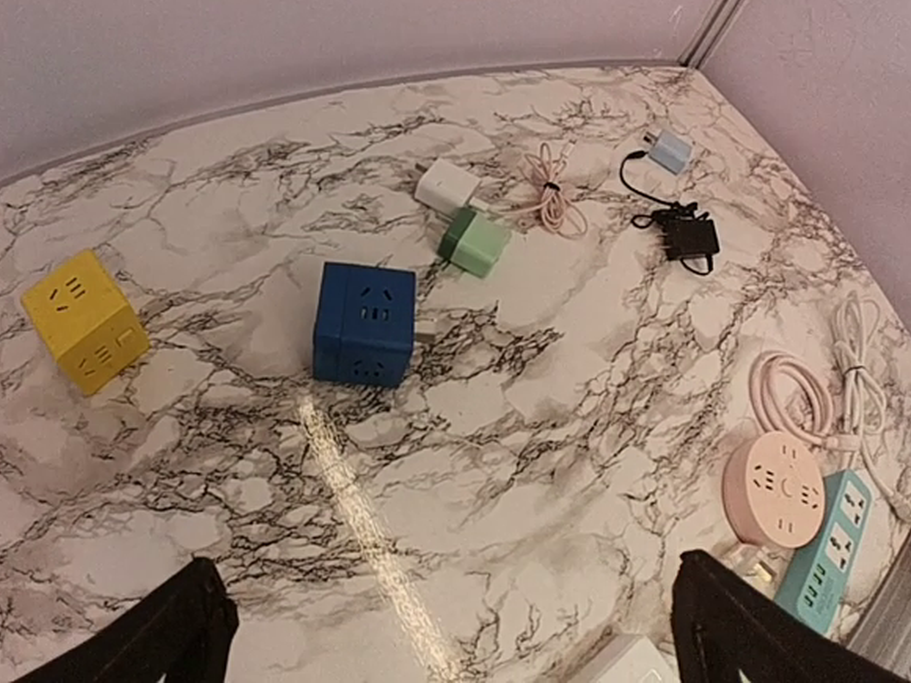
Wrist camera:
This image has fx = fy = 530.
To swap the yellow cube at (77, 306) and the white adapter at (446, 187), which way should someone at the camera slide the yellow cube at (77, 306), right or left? right
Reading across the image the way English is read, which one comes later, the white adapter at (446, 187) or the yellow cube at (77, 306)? the white adapter
